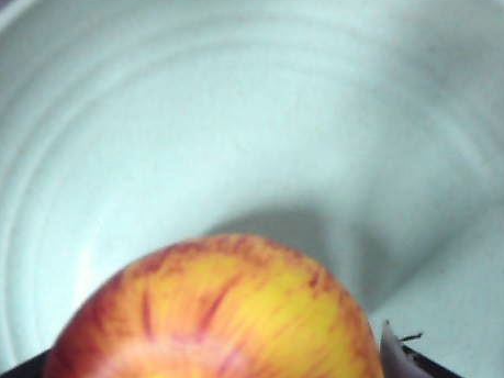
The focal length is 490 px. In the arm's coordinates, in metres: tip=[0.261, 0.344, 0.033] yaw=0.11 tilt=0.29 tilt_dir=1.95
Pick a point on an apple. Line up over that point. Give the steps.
Apple: pixel (221, 360)
Going straight down, the gripper lands at: (235, 350)
Gap right in the picture ≈ 0.001 m
Gap up in the picture ≈ 0.013 m, ignoring height (the point only appears below the landing spot because of the viewpoint)
Picture right, in the arm's axes = (cos(yaw), sin(yaw)) = (cos(0.11), sin(0.11)) = (0.994, 0.110)
Picture up, in the arm's axes = (-sin(yaw), cos(yaw)) = (-0.110, 0.994)
Move = gap right * picture right + gap up * picture up = 0.001 * (0.994, 0.110) + 0.013 * (-0.110, 0.994) = (0.000, 0.013) m
New position = tip + move = (0.261, 0.344) + (0.000, 0.013) = (0.261, 0.357) m
Length of the move = sqrt(0.000^2 + 0.013^2) = 0.013 m
Lined up to begin with (within 0.02 m)? 0.013 < 0.02, so yes
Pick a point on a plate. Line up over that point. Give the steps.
Plate: pixel (389, 134)
Going straight down, the gripper lands at: (235, 350)
Gap right in the picture ≈ 0.042 m
Gap up in the picture ≈ 0.060 m
Picture right, in the arm's axes = (cos(yaw), sin(yaw)) = (cos(0.11), sin(0.11)) = (0.994, 0.110)
Picture up, in the arm's axes = (-sin(yaw), cos(yaw)) = (-0.110, 0.994)
Move = gap right * picture right + gap up * picture up = 0.042 * (0.994, 0.110) + 0.060 * (-0.110, 0.994) = (0.035, 0.064) m
New position = tip + move = (0.261, 0.344) + (0.035, 0.064) = (0.296, 0.408) m
Length of the move = sqrt(0.035^2 + 0.064^2) = 0.073 m
Lined up to begin with (within 0.02 m)? 0.073 >= 0.02, so no
